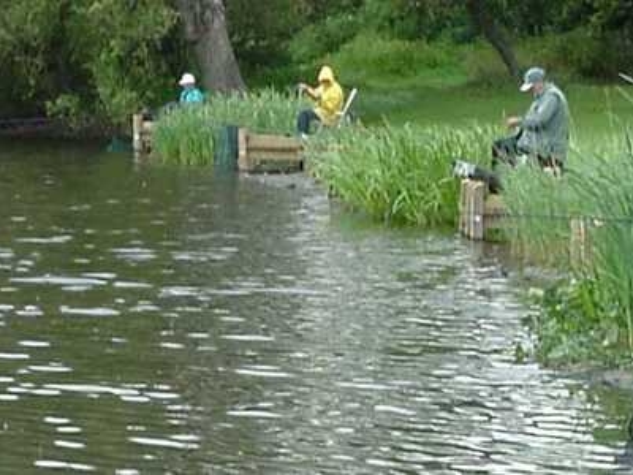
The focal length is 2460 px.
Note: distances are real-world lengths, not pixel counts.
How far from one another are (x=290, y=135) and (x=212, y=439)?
2364 cm

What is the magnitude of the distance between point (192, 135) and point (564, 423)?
25010 mm

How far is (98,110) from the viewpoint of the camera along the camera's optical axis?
1899 inches

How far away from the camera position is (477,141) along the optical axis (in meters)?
25.1

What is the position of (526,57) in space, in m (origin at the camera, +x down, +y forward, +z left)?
(-3.72, 50.86, -4.34)

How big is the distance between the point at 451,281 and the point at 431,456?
308 inches

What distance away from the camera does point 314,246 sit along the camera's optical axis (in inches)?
892

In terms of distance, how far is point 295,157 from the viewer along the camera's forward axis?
34.8 metres

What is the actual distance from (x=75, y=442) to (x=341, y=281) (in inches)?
302

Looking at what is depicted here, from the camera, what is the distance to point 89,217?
2660 centimetres

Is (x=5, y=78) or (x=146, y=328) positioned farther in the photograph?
(x=5, y=78)

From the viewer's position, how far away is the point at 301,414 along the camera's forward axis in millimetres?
12961

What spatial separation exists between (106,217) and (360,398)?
13315mm

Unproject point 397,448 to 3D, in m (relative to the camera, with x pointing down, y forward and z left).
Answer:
(1.02, 11.88, -0.39)

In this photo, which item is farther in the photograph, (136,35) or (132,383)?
(136,35)

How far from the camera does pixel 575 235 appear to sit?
17608 mm

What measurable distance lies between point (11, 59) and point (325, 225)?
25011 mm

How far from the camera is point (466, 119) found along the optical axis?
42098 mm

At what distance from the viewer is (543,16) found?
52.4 m

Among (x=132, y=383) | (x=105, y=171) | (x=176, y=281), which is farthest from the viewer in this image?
(x=105, y=171)

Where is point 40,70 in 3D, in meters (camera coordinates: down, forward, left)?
(-3.32, 49.16, 5.49)

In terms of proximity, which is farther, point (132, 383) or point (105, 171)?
point (105, 171)

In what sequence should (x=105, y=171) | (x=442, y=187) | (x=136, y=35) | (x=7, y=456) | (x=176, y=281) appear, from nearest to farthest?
1. (x=7, y=456)
2. (x=176, y=281)
3. (x=442, y=187)
4. (x=105, y=171)
5. (x=136, y=35)
